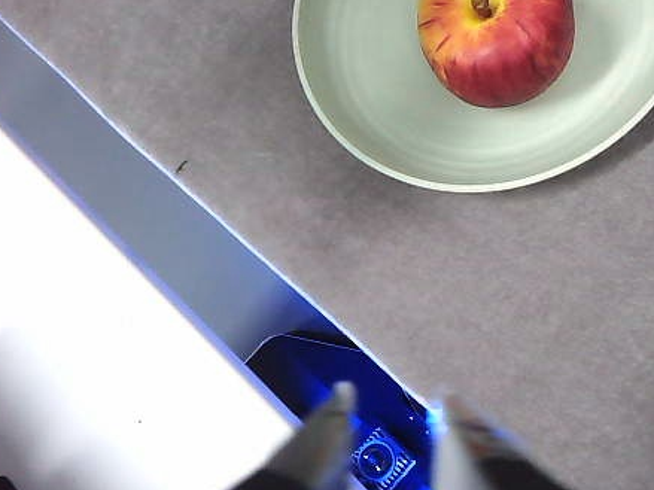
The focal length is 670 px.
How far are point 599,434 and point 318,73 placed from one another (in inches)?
9.20

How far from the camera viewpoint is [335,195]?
1.189 ft

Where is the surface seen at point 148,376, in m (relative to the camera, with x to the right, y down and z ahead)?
(-0.095, 0.070, 0.367)

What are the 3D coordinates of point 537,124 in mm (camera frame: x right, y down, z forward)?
(105, -61, 332)

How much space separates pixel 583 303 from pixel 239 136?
21.0 cm

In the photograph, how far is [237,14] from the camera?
0.414 metres

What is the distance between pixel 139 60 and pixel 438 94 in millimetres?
189

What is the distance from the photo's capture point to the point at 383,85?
1.212 ft

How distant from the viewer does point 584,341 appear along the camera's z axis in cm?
30.0

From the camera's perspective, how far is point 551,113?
331 millimetres

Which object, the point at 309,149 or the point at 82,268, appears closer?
the point at 309,149

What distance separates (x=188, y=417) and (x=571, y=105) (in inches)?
9.90

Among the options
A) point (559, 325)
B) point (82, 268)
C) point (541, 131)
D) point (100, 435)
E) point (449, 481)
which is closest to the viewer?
point (449, 481)

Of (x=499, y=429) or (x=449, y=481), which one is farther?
(x=499, y=429)

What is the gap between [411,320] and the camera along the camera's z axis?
330 mm

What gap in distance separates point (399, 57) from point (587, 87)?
0.101m

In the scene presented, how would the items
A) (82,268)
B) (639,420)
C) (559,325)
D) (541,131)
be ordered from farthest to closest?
(82,268), (541,131), (559,325), (639,420)

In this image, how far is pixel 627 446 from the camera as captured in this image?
282 mm

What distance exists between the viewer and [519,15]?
0.281 m

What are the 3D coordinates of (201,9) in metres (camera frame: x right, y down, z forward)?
(-0.074, -0.141, 0.423)

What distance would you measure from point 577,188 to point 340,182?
123 millimetres

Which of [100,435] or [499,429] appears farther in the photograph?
[100,435]

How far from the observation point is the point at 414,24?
37.2 cm
